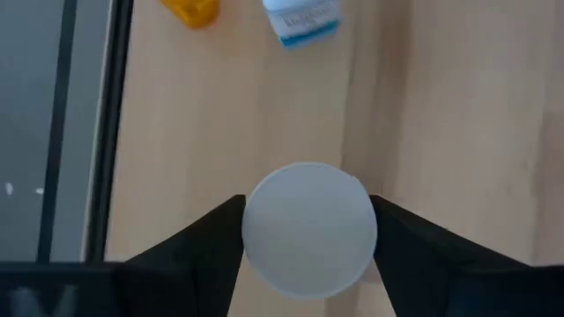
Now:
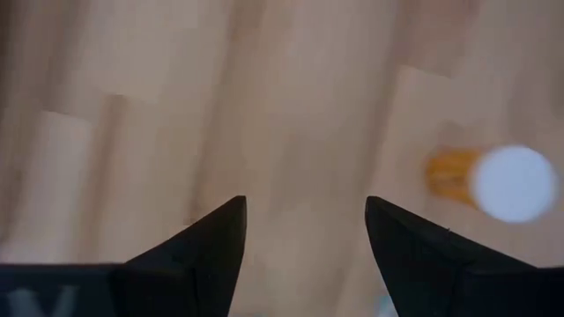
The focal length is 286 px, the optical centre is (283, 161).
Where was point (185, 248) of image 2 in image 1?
on the gripper
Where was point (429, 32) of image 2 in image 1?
out of view
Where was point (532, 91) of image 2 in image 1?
out of view
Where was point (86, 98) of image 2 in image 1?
hidden
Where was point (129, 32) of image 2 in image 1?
[448, 199]
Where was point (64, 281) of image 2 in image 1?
on the gripper
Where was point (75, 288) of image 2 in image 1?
on the gripper
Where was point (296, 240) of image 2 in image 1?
out of view
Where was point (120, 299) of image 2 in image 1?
on the gripper
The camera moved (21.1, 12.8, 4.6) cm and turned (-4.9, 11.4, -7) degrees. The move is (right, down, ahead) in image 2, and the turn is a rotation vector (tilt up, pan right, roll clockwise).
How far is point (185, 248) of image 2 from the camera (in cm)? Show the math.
Match in image 1: it moves with the camera, so can't triangulate
Depth by eye ~ 6.5 cm
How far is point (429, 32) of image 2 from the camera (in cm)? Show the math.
Match in image 1: out of view, so can't triangulate
Depth by eye ~ 23.2 cm
